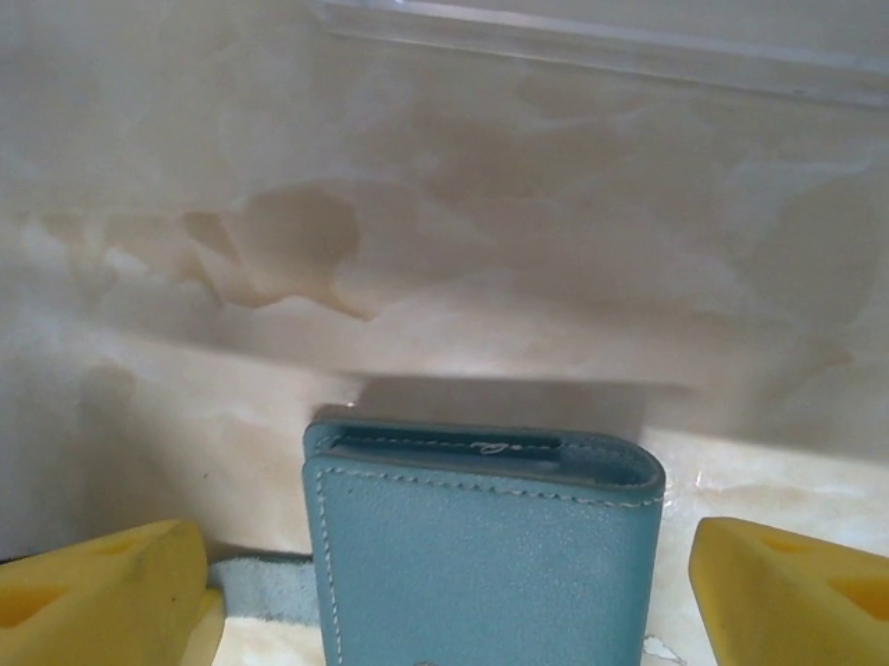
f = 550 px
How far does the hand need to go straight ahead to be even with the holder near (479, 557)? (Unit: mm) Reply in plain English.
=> The approach depth from the fingertips to the holder near (479, 557) is about 10 mm.
